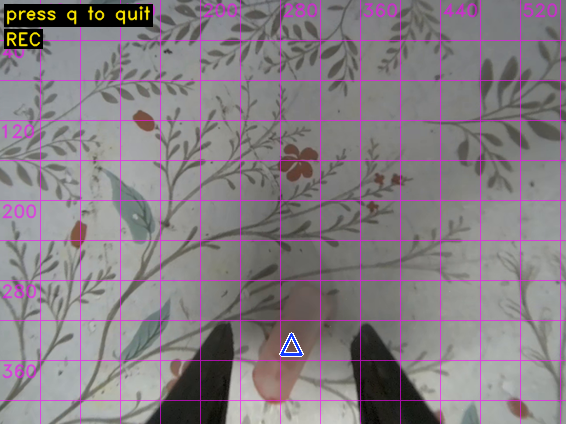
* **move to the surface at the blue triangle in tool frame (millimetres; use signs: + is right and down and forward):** (+0, +16, +10)
